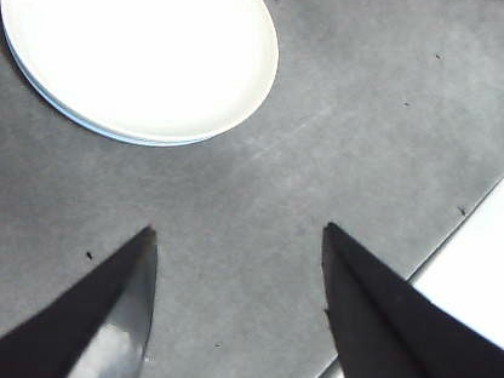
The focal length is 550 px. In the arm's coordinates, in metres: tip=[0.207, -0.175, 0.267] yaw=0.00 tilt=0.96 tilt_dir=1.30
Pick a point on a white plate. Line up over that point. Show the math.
White plate: at (139, 30)
Going straight down, the gripper lands at: (96, 370)
Gap right in the picture ≈ -0.002 m
Gap up in the picture ≈ 0.235 m
Picture right, in the arm's axes = (cos(yaw), sin(yaw)) = (cos(0.00), sin(0.00)) = (1.000, 0.000)
Picture up, in the arm's axes = (-sin(yaw), cos(yaw)) = (0.000, 1.000)
Move = gap right · picture right + gap up · picture up = -0.002 · (1.000, 0.000) + 0.235 · (0.000, 1.000) = (-0.002, 0.235) m
Target = tip + move = (0.207, -0.175) + (-0.002, 0.235) = (0.205, 0.060) m
Length of the move = √((-0.002)² + 0.235²) = 0.235 m
Lined up to begin with (within 0.02 m)? 0.235 ≥ 0.02, so no
